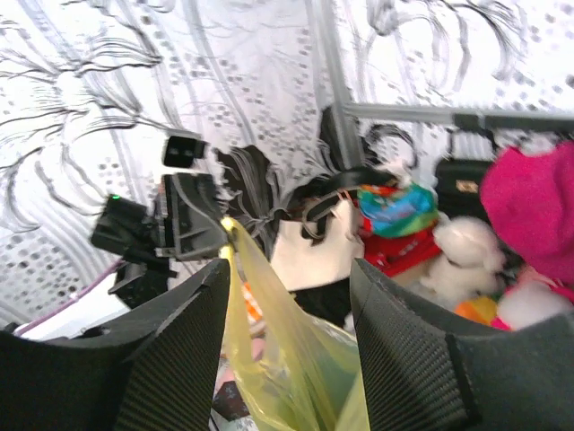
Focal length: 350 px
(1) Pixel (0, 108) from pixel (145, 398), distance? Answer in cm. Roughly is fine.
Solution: 79 cm
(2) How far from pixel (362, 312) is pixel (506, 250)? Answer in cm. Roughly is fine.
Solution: 79 cm
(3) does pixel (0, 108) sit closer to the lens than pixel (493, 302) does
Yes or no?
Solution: yes
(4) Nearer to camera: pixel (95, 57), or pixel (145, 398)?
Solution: pixel (145, 398)
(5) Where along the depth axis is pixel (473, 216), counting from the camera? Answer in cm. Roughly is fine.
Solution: 76 cm
